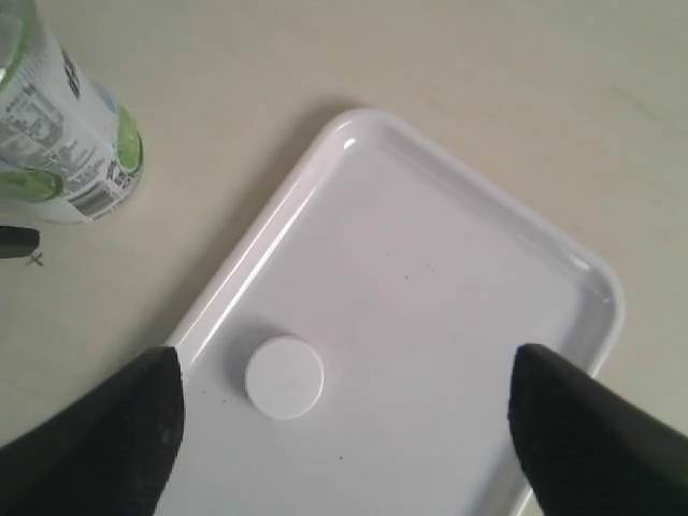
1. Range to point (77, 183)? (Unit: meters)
Looks like 0.228 meters.
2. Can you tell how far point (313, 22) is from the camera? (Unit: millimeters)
About 306 millimeters.
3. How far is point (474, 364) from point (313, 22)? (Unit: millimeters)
~212 millimeters
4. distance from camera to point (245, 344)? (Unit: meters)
About 0.275 meters.
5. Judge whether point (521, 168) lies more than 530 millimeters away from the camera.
No.
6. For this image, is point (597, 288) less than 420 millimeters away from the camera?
Yes.
